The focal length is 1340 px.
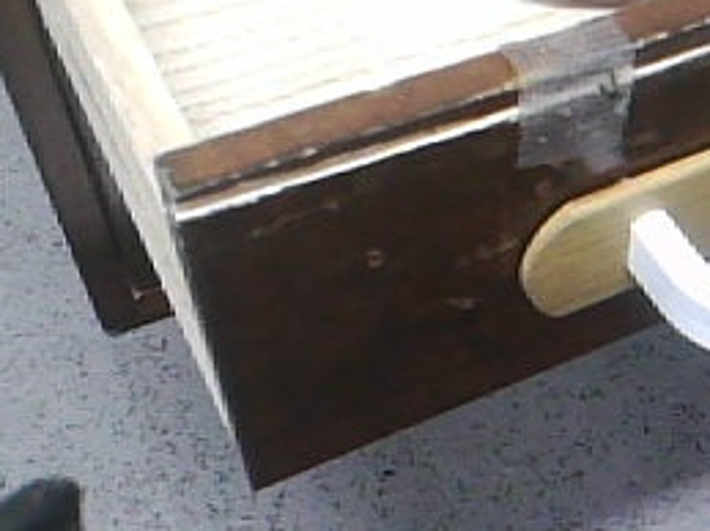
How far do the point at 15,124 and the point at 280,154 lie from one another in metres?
0.32

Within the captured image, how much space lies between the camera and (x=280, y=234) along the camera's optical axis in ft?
0.67

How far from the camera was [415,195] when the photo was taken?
208 mm

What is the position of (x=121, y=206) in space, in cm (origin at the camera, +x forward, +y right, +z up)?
(39.2, -6.5, 1.7)

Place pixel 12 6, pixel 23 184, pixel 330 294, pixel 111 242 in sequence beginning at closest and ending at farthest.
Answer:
pixel 330 294
pixel 12 6
pixel 111 242
pixel 23 184

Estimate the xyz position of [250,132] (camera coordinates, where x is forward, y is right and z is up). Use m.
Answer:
(0.198, -0.015, 0.019)

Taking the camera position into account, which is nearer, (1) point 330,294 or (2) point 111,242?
(1) point 330,294

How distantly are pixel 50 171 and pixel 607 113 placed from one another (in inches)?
8.15

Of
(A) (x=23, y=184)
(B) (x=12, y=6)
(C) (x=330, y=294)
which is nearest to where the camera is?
(C) (x=330, y=294)

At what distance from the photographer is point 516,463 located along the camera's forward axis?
0.38m

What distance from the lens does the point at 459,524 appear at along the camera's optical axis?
36.4 centimetres

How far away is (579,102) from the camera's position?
8.15 inches

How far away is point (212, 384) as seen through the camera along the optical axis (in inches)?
9.49

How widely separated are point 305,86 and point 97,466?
0.462 feet

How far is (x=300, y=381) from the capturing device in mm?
232

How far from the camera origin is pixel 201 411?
15.80 inches

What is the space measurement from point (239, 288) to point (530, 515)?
179 mm

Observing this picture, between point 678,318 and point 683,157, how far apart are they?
0.03 metres

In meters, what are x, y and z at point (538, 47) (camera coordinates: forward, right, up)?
(0.206, 0.028, 0.034)

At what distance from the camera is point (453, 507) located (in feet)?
1.21

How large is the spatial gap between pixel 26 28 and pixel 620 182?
0.18 meters
